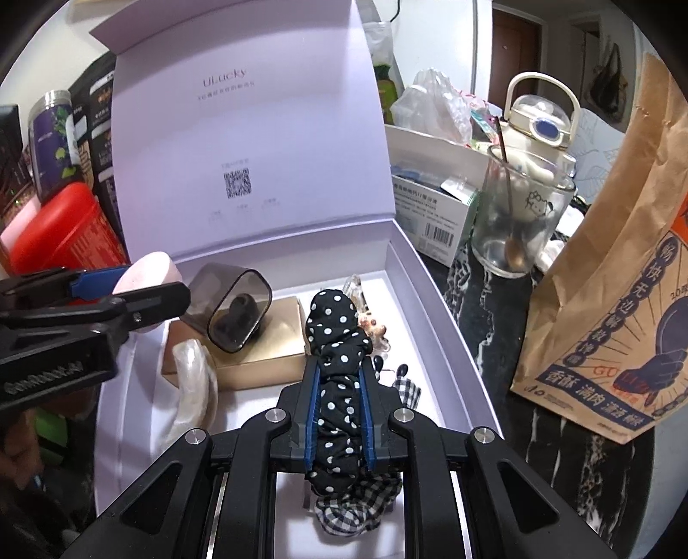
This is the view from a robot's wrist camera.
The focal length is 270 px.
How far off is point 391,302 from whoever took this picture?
Point 391,302 sits about 8.1 inches away.
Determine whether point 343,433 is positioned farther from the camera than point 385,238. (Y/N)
N.
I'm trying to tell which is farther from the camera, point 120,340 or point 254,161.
Point 254,161 is further away.
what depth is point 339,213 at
I'd say 7.3 inches.
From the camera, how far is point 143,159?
It's about 5.7 inches away.
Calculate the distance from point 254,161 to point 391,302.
It comes to 5.9 inches.
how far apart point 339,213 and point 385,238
Straight line: 1.7 inches.
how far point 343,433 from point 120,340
I'd say 3.6 inches.
